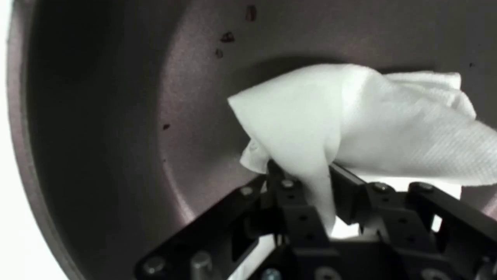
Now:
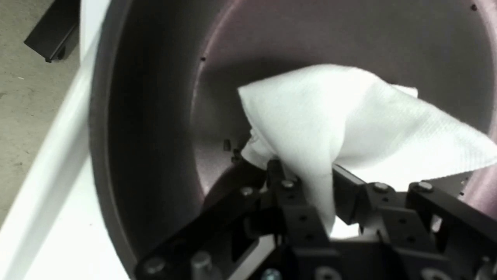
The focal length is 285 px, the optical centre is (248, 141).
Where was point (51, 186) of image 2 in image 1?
out of view
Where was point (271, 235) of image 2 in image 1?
moved
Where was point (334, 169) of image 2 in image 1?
moved
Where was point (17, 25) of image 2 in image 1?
out of view
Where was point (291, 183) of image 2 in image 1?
on the gripper
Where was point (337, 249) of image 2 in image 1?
on the gripper
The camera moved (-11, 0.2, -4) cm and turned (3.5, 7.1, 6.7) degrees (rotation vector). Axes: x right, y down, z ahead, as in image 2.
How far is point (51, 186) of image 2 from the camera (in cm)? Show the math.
Same point in image 1: out of view, so can't triangulate
Depth by eye ≈ 16.0 cm
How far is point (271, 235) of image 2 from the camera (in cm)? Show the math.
Same point in image 1: it moved, so can't triangulate
Depth by eye ≈ 12.5 cm
